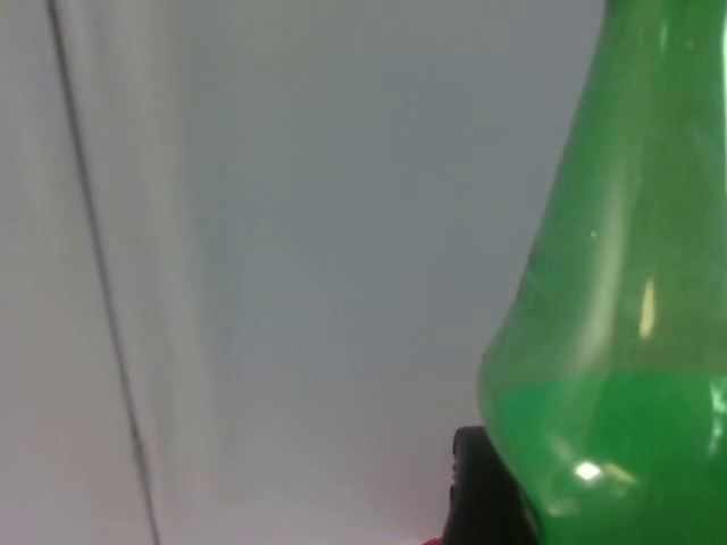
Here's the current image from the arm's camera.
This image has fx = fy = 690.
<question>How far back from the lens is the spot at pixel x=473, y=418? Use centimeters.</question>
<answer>The estimated depth of the spot at pixel x=473, y=418 from the camera is 48.9cm.</answer>
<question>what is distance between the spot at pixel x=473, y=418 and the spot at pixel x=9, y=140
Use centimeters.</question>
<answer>The 3D distance between the spot at pixel x=473, y=418 and the spot at pixel x=9, y=140 comes to 33.1cm.</answer>
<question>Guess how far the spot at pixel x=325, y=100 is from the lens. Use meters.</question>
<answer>In camera coordinates, the spot at pixel x=325, y=100 has a depth of 0.344m.</answer>
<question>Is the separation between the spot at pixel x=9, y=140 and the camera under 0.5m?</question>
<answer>yes</answer>
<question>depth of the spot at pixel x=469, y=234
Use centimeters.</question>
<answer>The z-distance from the camera to the spot at pixel x=469, y=234 is 39.9cm.</answer>
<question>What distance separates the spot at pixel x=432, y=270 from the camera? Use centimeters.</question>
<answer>The estimated depth of the spot at pixel x=432, y=270 from the camera is 41.0cm.</answer>
